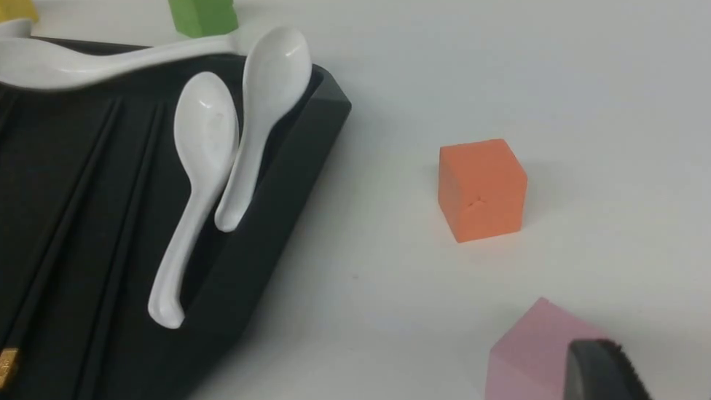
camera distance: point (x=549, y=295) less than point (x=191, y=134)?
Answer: Yep
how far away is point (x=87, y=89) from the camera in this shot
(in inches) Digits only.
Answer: 18.5
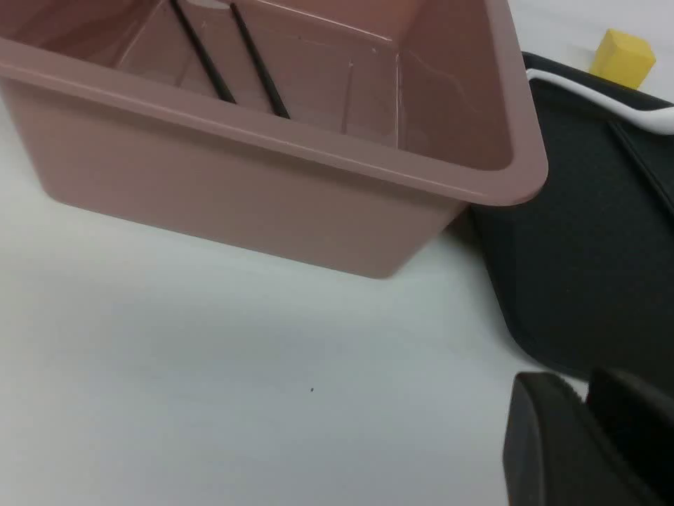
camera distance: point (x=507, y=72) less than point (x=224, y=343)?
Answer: Nope
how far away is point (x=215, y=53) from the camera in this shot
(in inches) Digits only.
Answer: 16.1
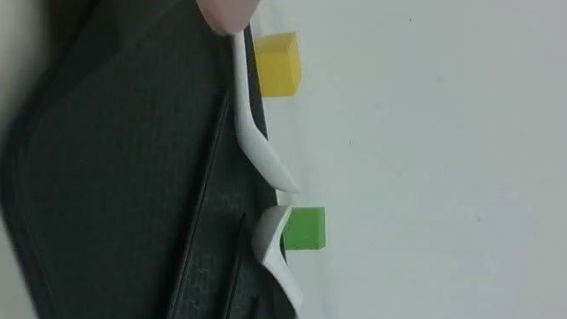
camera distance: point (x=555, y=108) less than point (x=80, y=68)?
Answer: Nope
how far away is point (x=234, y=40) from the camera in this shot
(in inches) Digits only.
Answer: 20.2
